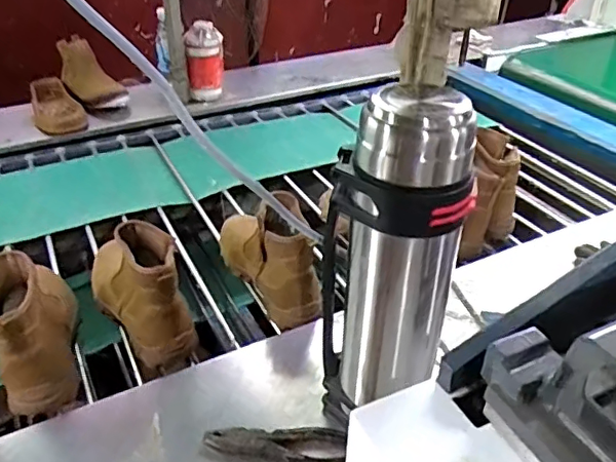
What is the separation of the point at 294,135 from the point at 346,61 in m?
0.336

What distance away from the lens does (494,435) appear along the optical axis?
0.526 meters

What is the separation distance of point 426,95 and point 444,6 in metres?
0.137

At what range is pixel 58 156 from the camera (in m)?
1.471

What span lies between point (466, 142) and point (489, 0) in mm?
180

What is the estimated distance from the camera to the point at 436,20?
593 mm

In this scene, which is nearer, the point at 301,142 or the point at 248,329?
the point at 248,329

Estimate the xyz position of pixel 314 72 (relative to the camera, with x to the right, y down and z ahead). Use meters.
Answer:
(0.021, -0.507, 1.848)

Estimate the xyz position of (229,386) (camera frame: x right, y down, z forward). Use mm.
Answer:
(-103, 204, 760)

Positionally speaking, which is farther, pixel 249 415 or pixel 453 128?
pixel 249 415

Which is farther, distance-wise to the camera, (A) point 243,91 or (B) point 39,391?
(A) point 243,91

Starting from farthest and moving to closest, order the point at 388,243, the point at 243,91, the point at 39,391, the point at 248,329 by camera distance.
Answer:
the point at 243,91
the point at 248,329
the point at 39,391
the point at 388,243

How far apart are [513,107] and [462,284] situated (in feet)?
3.107

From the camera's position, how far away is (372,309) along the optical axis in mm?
614

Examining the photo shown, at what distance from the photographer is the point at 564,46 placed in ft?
7.762

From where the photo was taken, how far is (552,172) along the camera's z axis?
137.5 cm

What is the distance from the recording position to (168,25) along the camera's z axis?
1548 millimetres

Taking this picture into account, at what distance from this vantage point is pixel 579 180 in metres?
1.405

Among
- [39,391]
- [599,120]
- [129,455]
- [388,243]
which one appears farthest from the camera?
[599,120]

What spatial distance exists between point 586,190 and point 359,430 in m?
1.034

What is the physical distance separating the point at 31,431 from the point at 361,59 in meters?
1.498

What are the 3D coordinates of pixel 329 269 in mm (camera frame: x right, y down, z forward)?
(23, 42, 628)

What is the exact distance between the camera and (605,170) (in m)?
1.420
